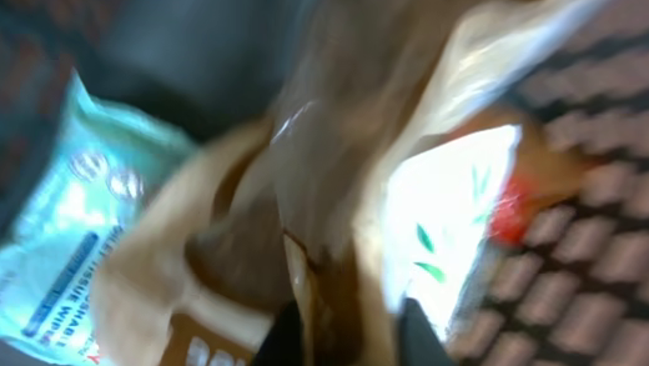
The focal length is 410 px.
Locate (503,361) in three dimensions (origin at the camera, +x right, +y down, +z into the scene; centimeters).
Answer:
(9.0, 8.9, 19.8)

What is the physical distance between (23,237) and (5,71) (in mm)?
72

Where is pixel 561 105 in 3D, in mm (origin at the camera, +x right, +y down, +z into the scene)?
(121, -40, 201)

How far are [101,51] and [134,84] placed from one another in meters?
0.019

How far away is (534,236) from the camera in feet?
0.703

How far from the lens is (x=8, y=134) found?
0.494ft

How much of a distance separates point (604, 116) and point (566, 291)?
85mm

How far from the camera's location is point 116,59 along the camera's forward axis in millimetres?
182

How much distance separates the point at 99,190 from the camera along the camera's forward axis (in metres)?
0.174

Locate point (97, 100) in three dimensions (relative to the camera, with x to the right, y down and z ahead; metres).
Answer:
(-0.099, -0.036, 0.180)

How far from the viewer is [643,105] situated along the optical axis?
165 millimetres

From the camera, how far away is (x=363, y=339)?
6.8 centimetres

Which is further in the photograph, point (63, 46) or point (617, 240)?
point (617, 240)

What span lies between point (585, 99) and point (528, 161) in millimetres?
42

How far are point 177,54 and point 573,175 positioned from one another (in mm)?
205

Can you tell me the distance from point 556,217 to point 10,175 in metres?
0.251

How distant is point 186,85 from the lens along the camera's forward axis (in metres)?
0.194

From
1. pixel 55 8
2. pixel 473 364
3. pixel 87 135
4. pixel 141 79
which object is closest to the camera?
pixel 55 8

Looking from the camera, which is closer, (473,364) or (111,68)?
(111,68)

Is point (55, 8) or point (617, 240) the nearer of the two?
point (55, 8)

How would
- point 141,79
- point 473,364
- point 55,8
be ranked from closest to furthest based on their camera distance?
1. point 55,8
2. point 141,79
3. point 473,364

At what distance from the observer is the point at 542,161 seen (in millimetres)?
211

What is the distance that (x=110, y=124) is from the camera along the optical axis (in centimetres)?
17.0
